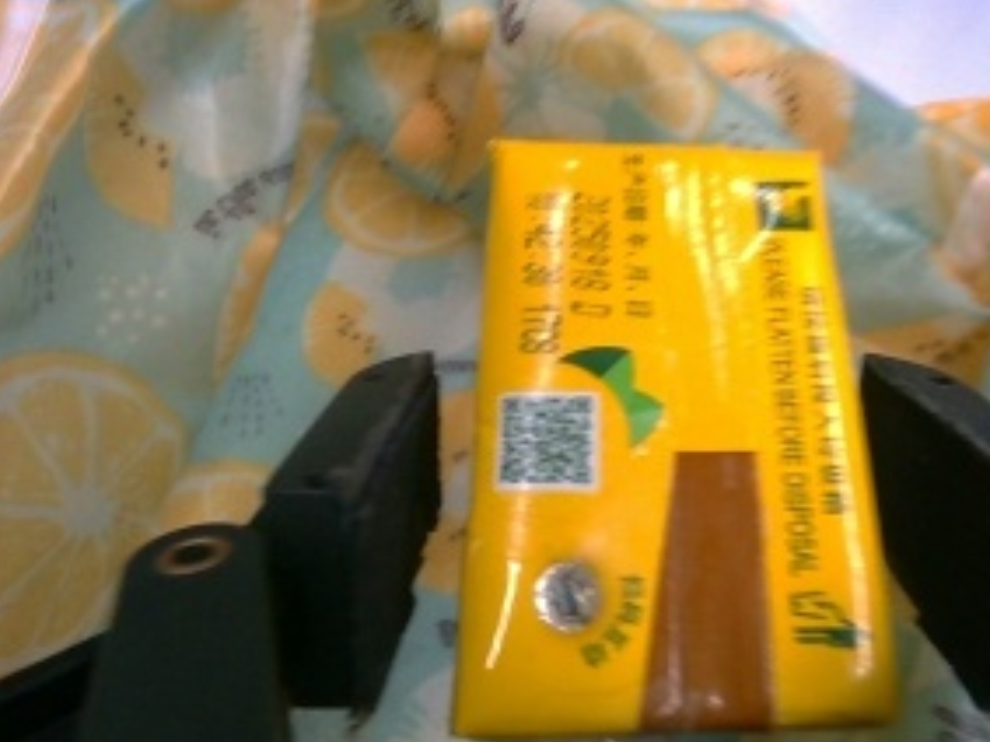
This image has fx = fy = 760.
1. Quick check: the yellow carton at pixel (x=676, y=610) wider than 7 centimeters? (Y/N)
N
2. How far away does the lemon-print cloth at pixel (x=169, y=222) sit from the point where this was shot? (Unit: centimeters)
12.9 centimeters, roughly.
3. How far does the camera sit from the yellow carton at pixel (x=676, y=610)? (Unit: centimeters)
Depth: 7.5 centimeters.
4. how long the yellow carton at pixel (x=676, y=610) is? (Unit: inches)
I'd put the yellow carton at pixel (x=676, y=610) at 2.3 inches.
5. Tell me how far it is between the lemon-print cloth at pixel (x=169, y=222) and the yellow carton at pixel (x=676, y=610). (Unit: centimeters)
Roughly 10.8 centimeters in a straight line.
